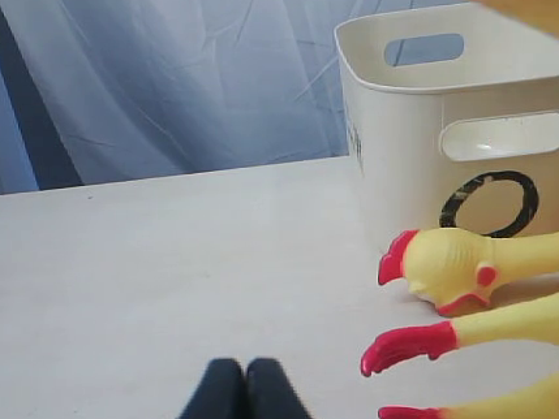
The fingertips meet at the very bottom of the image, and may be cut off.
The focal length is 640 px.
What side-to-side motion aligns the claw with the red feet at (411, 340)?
78 mm to the right, approximately.
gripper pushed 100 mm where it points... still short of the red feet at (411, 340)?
yes
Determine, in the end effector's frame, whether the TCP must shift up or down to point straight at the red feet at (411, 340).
Move down.
